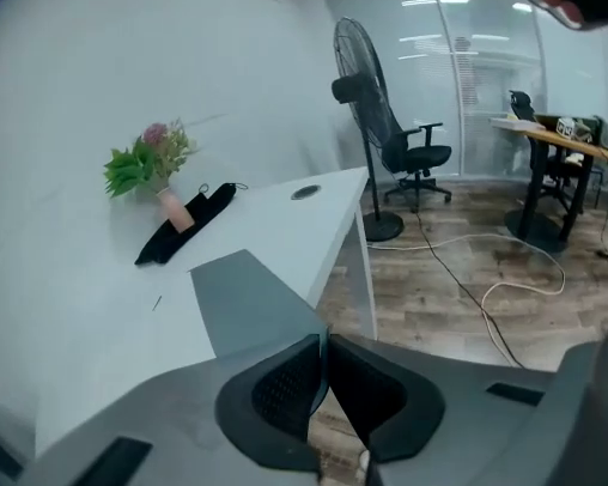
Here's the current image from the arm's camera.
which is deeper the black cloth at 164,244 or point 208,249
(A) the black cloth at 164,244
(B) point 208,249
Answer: A
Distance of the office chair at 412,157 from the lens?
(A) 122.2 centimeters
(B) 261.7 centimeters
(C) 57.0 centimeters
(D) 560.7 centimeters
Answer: A
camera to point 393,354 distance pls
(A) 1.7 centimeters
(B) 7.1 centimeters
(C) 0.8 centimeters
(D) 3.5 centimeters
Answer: B
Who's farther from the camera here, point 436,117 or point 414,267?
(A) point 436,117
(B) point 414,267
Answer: A
